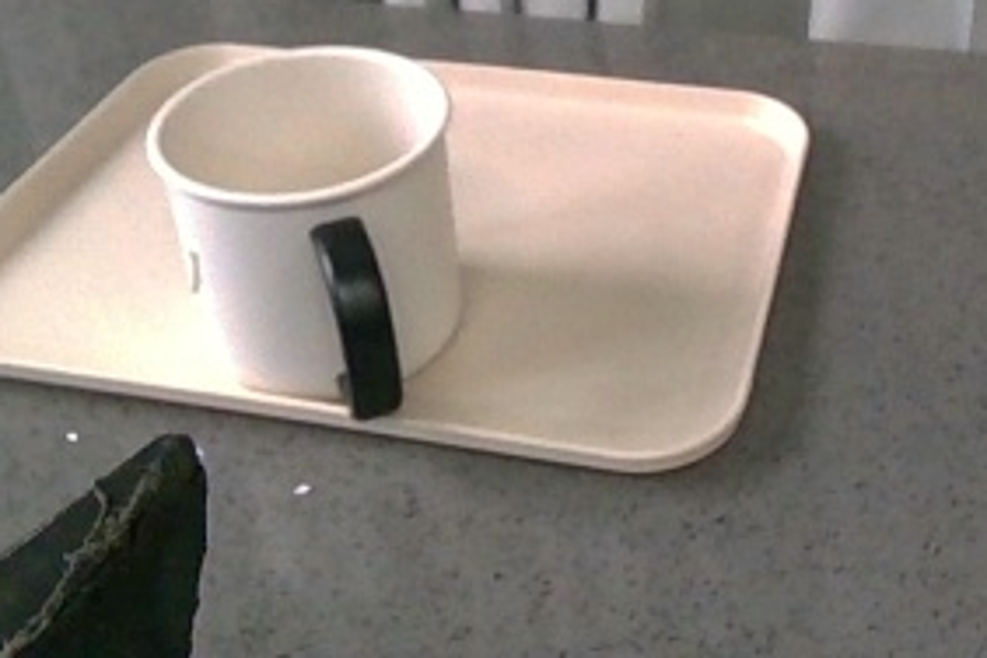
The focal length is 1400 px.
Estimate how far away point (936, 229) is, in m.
0.544
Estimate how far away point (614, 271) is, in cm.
51.9
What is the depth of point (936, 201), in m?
0.561
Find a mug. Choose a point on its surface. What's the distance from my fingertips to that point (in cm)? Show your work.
Where the fingertips would meet: at (779, 483), depth ≈ 10.0 cm
Mug: at (299, 162), depth ≈ 49.3 cm
Forward = object depth − fingertip depth = 49.3 − 10.0 = 39.3 cm
Right of the fingertips ≈ -13.9 cm
Down from the fingertips ≈ -2.5 cm
Distance = √(forward² + right² + down²) = √(39.3² + (-13.9)² + (-2.5)²) = 41.8 cm
